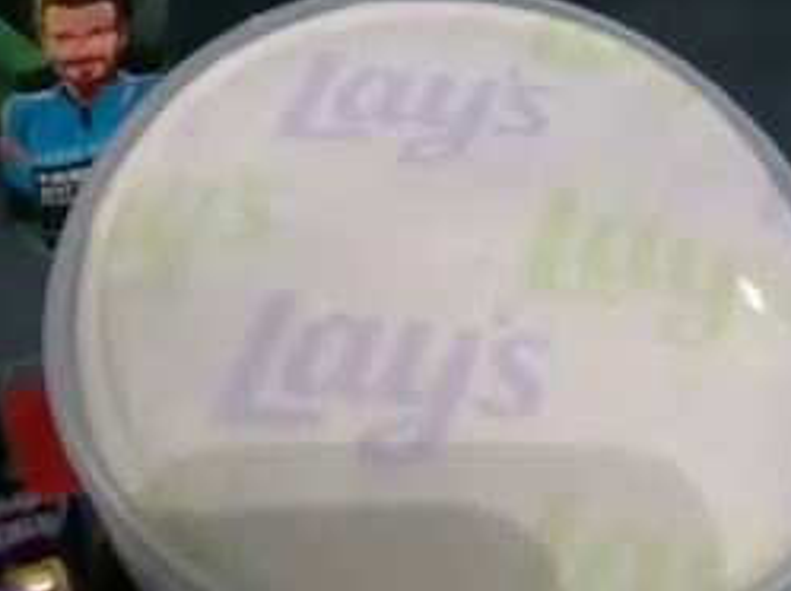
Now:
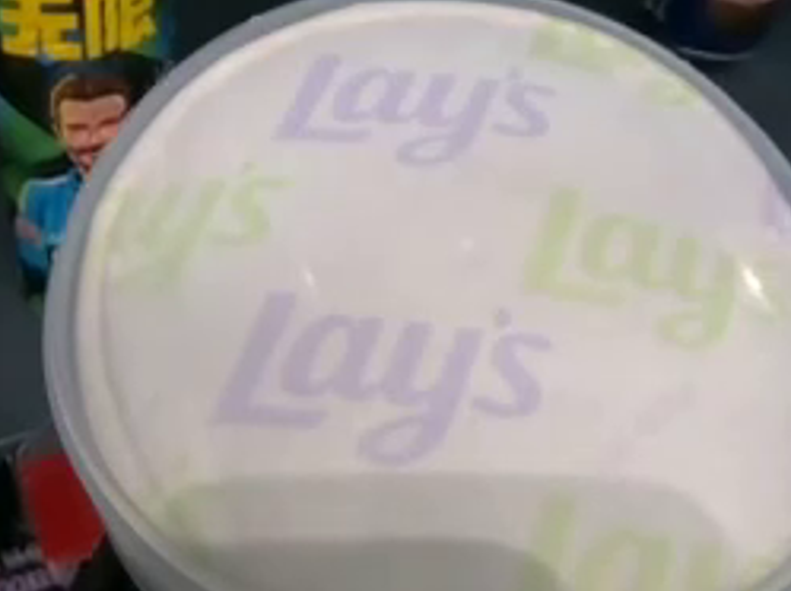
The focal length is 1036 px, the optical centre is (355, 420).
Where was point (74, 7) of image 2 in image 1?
out of view
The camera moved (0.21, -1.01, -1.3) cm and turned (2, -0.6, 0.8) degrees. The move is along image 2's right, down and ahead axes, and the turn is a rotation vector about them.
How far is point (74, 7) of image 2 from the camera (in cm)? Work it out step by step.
Match in image 1: out of view, so can't triangulate
Depth by eye ≈ 28.8 cm
